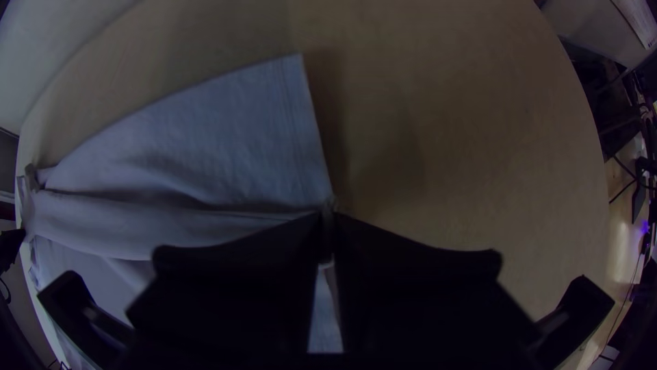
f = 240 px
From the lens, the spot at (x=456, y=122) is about 5.2 inches away.
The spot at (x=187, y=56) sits 6.0 inches from the camera.
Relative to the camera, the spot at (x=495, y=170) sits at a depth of 4.9 inches.
